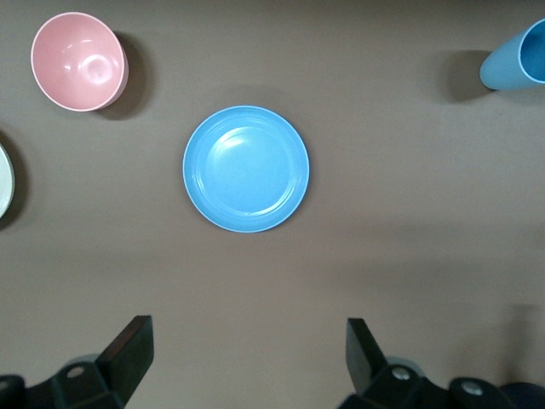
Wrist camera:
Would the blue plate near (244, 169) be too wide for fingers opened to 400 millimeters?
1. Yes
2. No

2. No

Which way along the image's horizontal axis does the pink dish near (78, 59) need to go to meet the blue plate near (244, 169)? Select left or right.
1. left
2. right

2. right

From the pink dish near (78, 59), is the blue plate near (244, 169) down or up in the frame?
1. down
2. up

1. down

